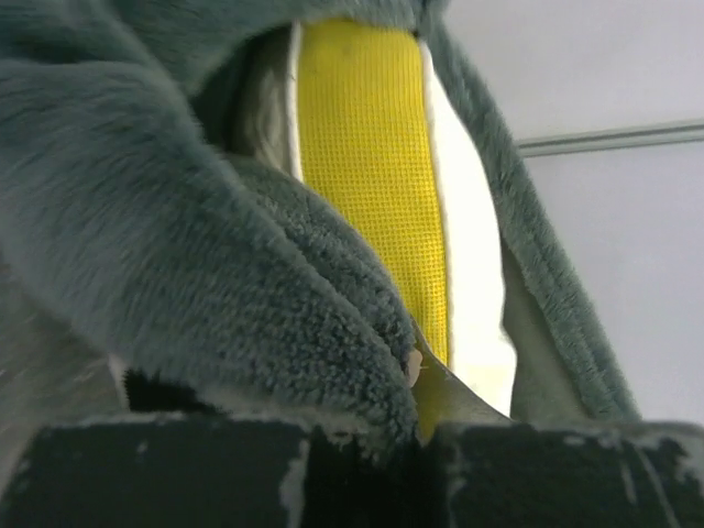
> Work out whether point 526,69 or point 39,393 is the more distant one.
point 526,69
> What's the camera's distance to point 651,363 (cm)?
72.0
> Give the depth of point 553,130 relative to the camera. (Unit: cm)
81.7
